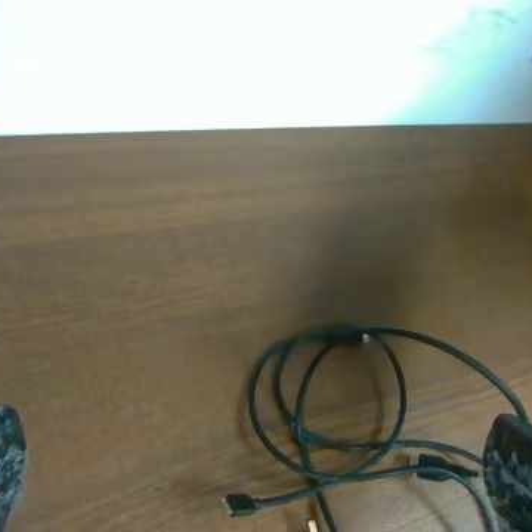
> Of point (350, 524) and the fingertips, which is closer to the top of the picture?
the fingertips
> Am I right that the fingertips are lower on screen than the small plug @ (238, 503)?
no
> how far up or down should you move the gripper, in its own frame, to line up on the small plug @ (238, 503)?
25.5 centimeters down
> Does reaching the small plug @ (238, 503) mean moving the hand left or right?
left
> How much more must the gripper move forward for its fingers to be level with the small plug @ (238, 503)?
18.1 centimeters
